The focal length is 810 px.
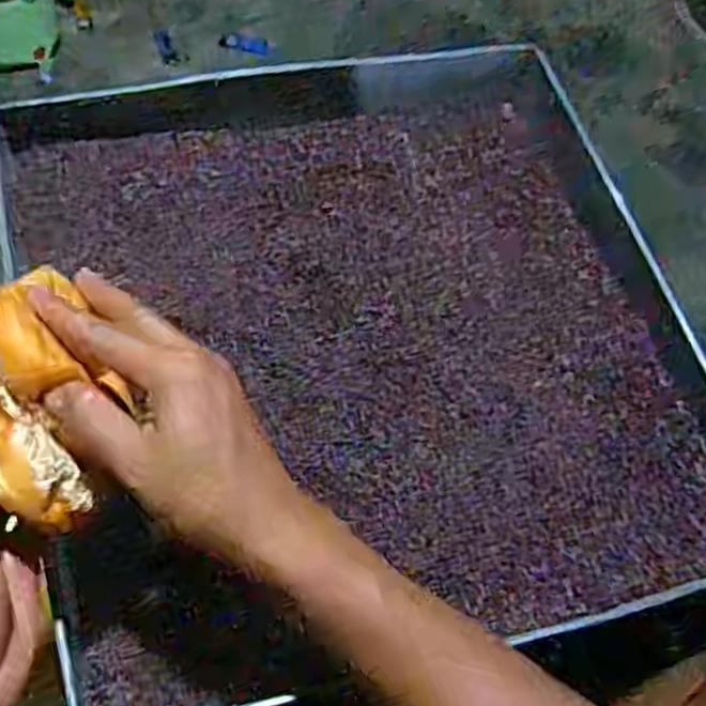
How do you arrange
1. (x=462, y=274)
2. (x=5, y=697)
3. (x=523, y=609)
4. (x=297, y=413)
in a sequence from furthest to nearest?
1. (x=462, y=274)
2. (x=297, y=413)
3. (x=523, y=609)
4. (x=5, y=697)

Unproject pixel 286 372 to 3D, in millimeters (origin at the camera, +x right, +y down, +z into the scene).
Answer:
(-47, 14, 570)

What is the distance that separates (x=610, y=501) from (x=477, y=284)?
192 mm

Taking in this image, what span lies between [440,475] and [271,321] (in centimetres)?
16.5

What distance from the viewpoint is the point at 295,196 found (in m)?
0.677

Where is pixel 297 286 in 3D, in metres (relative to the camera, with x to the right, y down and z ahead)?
(-0.041, -0.049, 0.606)

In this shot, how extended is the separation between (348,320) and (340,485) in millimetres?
129

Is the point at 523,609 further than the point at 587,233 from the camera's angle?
No

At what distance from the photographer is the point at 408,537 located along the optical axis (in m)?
0.519

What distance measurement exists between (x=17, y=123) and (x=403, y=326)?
0.344 meters

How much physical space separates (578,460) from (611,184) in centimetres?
22.2

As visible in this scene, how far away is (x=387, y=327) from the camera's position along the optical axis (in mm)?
596

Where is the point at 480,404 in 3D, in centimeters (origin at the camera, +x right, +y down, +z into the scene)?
(9.0, 3.7, 57.1)

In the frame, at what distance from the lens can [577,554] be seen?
0.532 m

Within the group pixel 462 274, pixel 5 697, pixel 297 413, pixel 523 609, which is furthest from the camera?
pixel 462 274

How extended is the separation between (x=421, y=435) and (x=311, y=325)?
0.376 feet

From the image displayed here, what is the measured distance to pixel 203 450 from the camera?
1.120 feet

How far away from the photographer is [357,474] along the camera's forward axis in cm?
53.7

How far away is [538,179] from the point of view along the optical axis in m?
0.676

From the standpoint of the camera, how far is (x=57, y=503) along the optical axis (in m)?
0.360

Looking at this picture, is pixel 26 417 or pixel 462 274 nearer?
pixel 26 417

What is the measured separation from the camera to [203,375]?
0.354m
